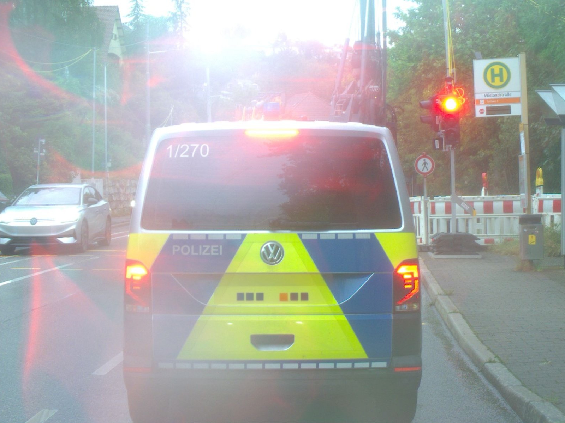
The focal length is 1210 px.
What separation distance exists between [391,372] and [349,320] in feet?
1.28

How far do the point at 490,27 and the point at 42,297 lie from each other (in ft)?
67.3

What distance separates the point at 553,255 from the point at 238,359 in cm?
1615

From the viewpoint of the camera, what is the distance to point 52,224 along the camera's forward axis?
2610 centimetres

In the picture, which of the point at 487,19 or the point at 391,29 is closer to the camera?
the point at 487,19

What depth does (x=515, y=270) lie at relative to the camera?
19545 millimetres

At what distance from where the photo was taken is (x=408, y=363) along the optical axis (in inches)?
277

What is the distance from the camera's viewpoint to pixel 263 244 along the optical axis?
698 cm

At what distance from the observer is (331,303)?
701 cm

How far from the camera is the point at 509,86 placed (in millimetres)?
19080

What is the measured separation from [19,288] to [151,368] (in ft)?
36.0

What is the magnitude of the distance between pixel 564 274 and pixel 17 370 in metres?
10.4

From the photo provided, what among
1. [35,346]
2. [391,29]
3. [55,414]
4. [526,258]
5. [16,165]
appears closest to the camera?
[55,414]

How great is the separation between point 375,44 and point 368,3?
216 cm

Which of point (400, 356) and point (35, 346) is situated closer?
point (400, 356)

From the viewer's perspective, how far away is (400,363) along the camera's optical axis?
7033 mm

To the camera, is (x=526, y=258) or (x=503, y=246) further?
(x=503, y=246)

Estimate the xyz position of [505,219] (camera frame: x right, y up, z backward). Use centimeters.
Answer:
(442, -16, -2405)

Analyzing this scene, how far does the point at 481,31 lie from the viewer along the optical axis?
3421 cm

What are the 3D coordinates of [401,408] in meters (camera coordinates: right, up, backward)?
(0.69, -1.13, -7.02)

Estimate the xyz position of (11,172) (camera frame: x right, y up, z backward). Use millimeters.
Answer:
(-9481, 1363, -42315)

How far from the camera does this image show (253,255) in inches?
276

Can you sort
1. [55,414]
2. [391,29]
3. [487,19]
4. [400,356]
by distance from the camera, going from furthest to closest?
[391,29]
[487,19]
[55,414]
[400,356]
